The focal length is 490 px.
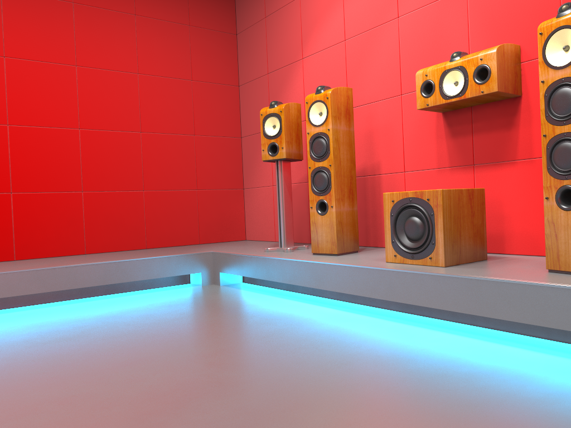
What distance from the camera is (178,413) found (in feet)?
4.50

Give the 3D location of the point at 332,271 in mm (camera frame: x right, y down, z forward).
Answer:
(248, 307, 2629)

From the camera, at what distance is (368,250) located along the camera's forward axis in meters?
3.24

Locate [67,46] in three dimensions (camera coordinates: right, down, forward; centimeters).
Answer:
(-171, -132, 388)

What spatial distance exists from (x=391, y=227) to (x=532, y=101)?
3.16 ft

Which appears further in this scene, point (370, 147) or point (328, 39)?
point (328, 39)

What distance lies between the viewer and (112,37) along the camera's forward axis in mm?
4091

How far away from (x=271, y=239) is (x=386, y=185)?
1.46 meters

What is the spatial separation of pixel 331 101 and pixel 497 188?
1068 mm

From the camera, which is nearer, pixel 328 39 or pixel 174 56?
pixel 328 39

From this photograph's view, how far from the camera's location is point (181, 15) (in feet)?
14.6

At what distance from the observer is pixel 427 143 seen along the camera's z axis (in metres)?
3.05

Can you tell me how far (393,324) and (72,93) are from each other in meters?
3.08

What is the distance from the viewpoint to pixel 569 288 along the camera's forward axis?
166 cm

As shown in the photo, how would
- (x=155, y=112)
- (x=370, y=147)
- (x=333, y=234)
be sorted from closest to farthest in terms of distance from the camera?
(x=333, y=234), (x=370, y=147), (x=155, y=112)

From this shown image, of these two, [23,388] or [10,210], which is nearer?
[23,388]

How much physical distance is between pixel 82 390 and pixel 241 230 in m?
3.25

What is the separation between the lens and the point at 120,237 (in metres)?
4.11

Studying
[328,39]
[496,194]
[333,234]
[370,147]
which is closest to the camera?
[496,194]

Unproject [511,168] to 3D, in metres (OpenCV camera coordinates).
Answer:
(1.20, -0.24, 2.63)

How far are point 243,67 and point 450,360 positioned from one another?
146 inches

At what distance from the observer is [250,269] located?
3.29 metres

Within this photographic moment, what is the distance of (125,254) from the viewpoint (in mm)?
3789
